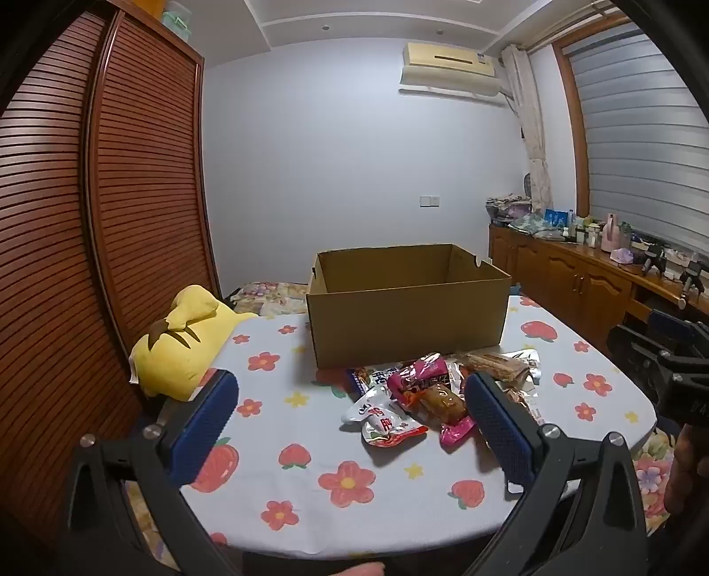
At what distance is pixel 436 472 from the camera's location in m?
0.206

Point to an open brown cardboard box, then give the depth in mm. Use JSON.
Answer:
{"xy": [406, 328], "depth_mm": 350}

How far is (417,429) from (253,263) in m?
2.077

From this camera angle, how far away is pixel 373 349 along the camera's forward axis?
360mm

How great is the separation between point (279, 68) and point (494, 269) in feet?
7.340

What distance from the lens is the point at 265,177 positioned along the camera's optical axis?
6.108ft

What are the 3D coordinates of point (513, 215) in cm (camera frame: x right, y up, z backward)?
(122.8, 60.7, -175.4)

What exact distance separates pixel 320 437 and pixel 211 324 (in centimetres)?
53.8

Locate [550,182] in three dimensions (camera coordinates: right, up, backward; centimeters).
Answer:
(150.6, 85.4, -154.4)

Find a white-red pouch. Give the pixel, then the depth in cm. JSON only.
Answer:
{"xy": [383, 423], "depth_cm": 26.1}

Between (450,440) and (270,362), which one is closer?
(450,440)

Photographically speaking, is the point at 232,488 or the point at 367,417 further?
the point at 367,417

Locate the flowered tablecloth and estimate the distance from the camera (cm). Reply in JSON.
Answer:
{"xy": [310, 501], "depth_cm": 18.6}

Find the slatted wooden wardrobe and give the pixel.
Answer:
(111,222)

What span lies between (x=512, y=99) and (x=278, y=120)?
1.988 meters

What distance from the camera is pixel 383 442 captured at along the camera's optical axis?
239 mm

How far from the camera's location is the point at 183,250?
925 millimetres

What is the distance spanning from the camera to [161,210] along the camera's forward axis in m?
0.765

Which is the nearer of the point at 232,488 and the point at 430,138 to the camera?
the point at 232,488

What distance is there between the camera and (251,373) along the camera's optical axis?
14.34 inches

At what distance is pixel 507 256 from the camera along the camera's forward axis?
6.039 feet

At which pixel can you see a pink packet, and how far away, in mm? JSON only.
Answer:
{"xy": [421, 381], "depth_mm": 284}

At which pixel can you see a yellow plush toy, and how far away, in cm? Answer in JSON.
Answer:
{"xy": [177, 346], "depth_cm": 51.4}
